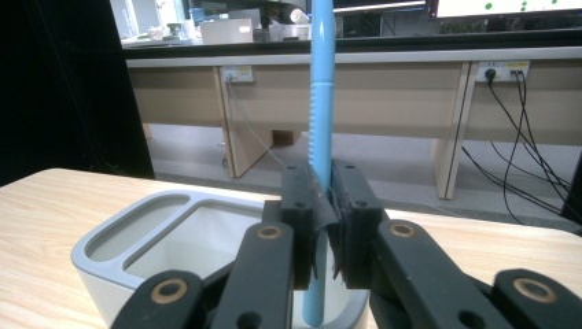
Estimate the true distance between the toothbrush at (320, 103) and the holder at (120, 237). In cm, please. 14.7 centimeters
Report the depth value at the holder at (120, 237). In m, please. 0.172 meters
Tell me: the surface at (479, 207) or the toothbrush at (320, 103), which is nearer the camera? the toothbrush at (320, 103)
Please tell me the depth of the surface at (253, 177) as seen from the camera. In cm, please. 184.2 centimeters
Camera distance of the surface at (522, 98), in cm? 117.0 centimeters
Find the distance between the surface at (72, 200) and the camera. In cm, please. 43.4 centimeters
